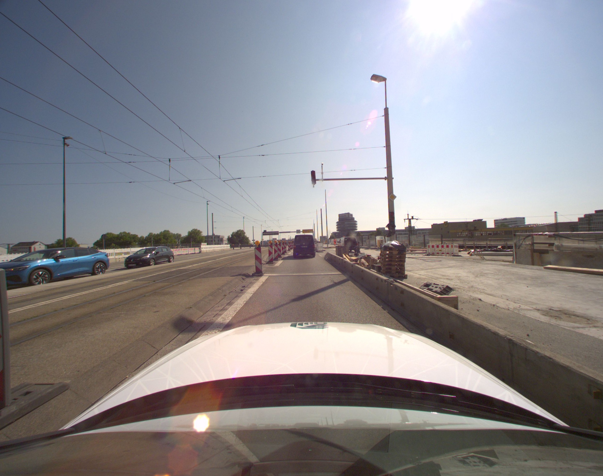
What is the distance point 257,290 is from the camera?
22.6 feet

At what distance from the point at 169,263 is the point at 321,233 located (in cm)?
4443

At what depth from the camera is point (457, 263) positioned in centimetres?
1199

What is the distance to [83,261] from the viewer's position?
37.5 ft

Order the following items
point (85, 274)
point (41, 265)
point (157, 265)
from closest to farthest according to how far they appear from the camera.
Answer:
1. point (41, 265)
2. point (85, 274)
3. point (157, 265)

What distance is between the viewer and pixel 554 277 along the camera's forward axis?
7.55 meters

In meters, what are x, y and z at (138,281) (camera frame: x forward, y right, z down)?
(8.55, -6.33, 1.67)

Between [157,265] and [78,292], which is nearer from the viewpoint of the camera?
[78,292]

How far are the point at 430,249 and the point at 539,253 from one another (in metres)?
11.0

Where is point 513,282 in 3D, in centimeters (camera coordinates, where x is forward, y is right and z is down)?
(725, 666, 145)

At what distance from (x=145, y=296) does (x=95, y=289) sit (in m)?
2.99

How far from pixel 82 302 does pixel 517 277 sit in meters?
13.1

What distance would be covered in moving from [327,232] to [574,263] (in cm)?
3912

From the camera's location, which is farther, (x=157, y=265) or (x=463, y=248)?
(x=463, y=248)

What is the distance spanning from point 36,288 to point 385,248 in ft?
43.4

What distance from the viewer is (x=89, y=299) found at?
5864 millimetres

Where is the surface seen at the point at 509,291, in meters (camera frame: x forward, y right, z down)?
(6.27, 5.67, 1.51)

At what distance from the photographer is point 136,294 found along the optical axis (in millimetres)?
6306

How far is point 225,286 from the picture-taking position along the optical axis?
683 cm

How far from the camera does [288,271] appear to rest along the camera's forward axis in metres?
11.0

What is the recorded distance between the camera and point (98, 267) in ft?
40.2

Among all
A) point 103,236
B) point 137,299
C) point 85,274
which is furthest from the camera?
point 103,236

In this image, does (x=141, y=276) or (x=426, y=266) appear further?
(x=426, y=266)
